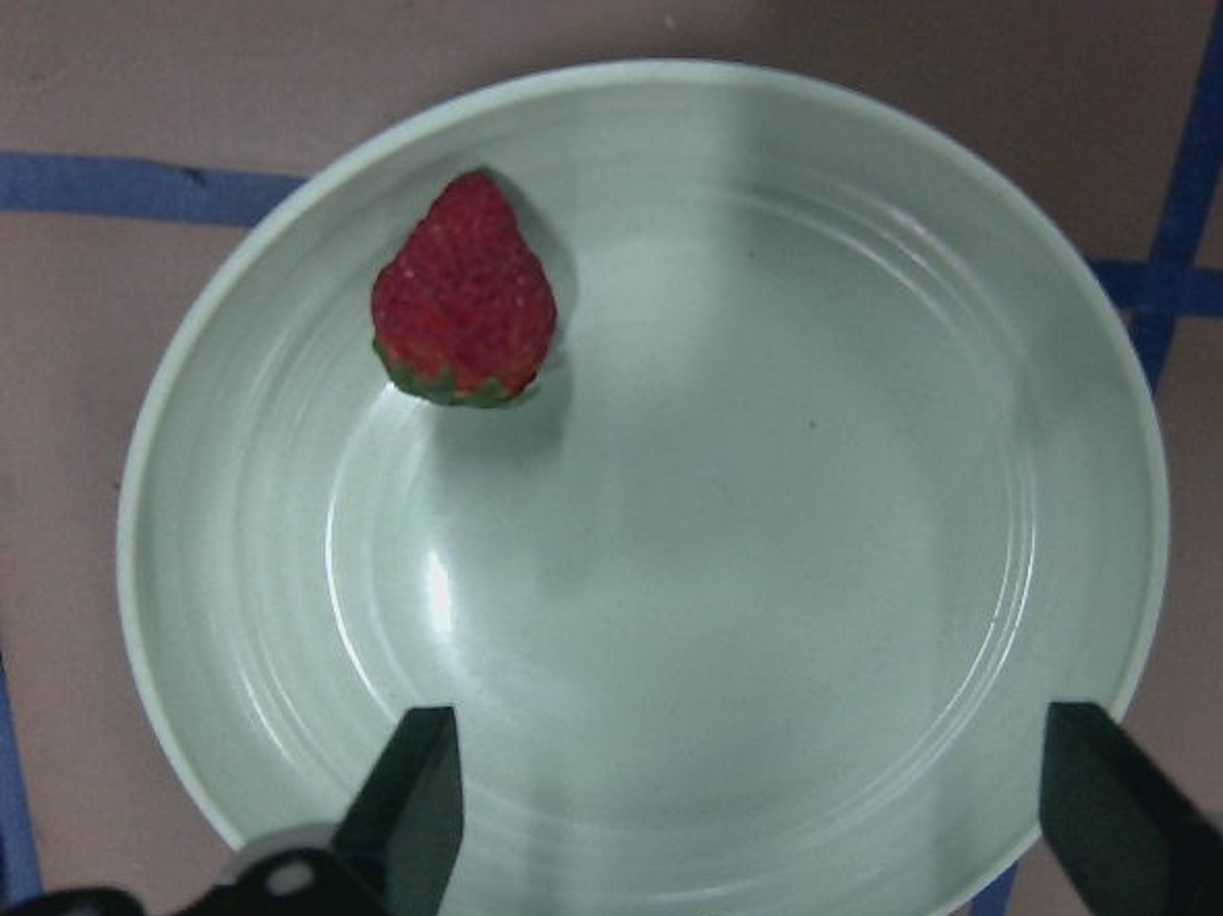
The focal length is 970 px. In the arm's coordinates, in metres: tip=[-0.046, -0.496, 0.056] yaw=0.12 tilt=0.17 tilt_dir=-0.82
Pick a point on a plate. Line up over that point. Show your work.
Plate: at (753, 597)
Where the gripper would land: (716, 602)
Offset right in the picture ~ 0.007 m
Offset up in the picture ~ 0.001 m
Picture right, in the arm's axes = (cos(yaw), sin(yaw)) = (cos(0.12), sin(0.12)) = (0.993, 0.120)
Picture up, in the arm's axes = (-sin(yaw), cos(yaw)) = (-0.120, 0.993)
Move = offset right * picture right + offset up * picture up = 0.007 * (0.993, 0.120) + 0.001 * (-0.120, 0.993) = (0.007, 0.002) m
Target = tip + move = (-0.046, -0.496) + (0.007, 0.002) = (-0.039, -0.494) m
Distance to move = sqrt(0.007**2 + 0.002**2) = 0.007 m
Lined up already (within 0.02 m)? 0.007 < 0.02, so yes
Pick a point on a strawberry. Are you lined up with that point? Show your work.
Strawberry: at (463, 307)
Where the gripper would land: (716, 602)
Offset right in the picture ~ -0.043 m
Offset up in the picture ~ 0.066 m
Picture right, in the arm's axes = (cos(yaw), sin(yaw)) = (cos(0.12), sin(0.12)) = (0.993, 0.120)
Picture up, in the arm's axes = (-sin(yaw), cos(yaw)) = (-0.120, 0.993)
Move = offset right * picture right + offset up * picture up = -0.043 * (0.993, 0.120) + 0.066 * (-0.120, 0.993) = (-0.051, 0.060) m
Target = tip + move = (-0.046, -0.496) + (-0.051, 0.060) = (-0.097, -0.436) m
Distance to move = sqrt((-0.051)**2 + 0.060**2) = 0.079 m
Lined up (within 0.02 m)? 0.079 >= 0.02, so no
